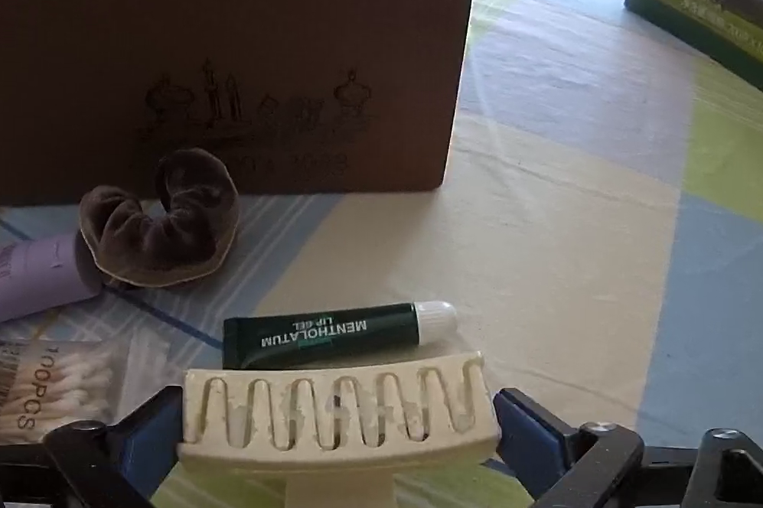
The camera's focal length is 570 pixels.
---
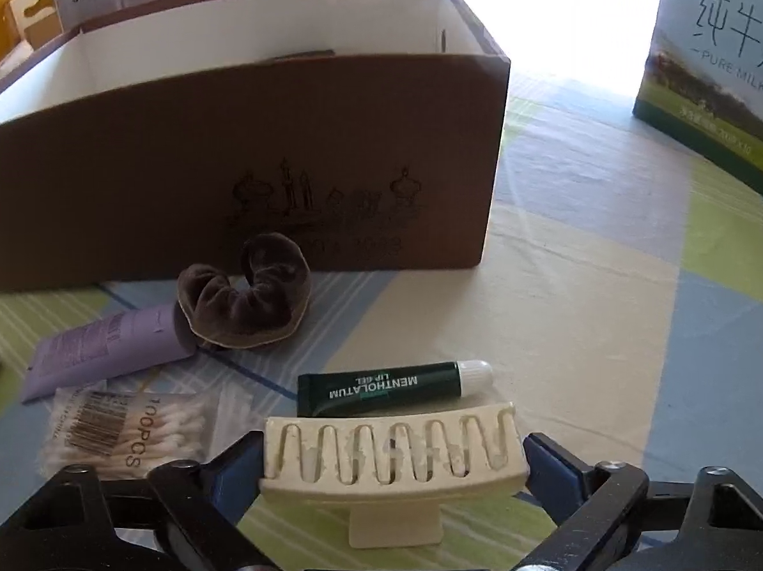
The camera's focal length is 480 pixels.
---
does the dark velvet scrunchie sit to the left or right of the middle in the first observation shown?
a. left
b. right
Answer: a.
